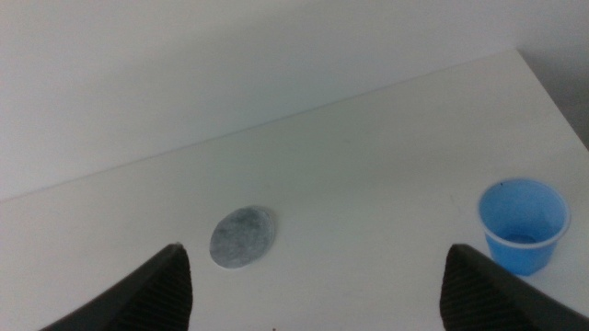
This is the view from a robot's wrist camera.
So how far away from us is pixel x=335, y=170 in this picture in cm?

55.8cm

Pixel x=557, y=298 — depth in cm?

36.4cm

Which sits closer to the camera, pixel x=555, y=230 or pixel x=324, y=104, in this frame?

pixel x=555, y=230

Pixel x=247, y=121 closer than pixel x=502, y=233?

no

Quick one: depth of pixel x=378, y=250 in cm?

45.6cm

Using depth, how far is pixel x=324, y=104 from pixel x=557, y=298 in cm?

40.3cm

